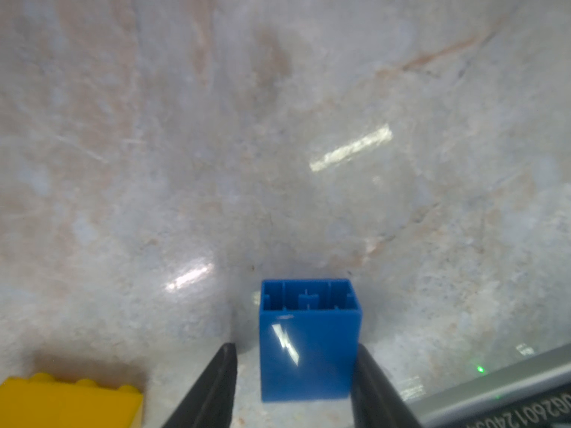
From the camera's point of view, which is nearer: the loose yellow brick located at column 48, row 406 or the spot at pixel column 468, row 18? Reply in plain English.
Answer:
That's the spot at pixel column 468, row 18.
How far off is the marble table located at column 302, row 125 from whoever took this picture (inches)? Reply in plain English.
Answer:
Maybe 2.8 inches.
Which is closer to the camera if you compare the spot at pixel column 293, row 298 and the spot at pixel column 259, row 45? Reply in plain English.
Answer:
The spot at pixel column 259, row 45 is closer.
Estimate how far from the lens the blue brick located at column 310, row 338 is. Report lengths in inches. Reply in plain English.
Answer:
I'd say 3.1 inches.
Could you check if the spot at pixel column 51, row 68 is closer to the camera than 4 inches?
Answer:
Yes.
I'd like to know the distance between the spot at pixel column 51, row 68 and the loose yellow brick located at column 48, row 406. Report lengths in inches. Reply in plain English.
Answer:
Looks like 4.1 inches.
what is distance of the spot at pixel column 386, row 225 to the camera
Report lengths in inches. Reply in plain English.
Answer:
3.2 inches or so.
